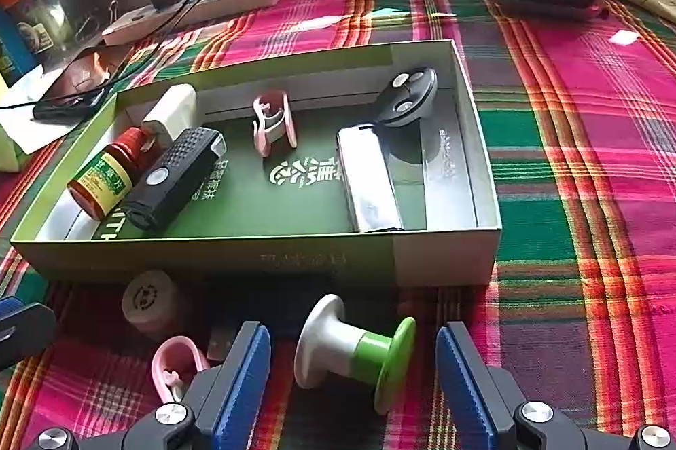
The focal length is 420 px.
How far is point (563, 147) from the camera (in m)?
0.208
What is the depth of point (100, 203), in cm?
20.8
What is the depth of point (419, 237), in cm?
14.0
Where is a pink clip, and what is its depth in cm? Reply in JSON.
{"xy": [176, 361], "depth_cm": 14.5}
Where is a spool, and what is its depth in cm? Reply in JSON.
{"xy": [335, 346], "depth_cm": 12.7}
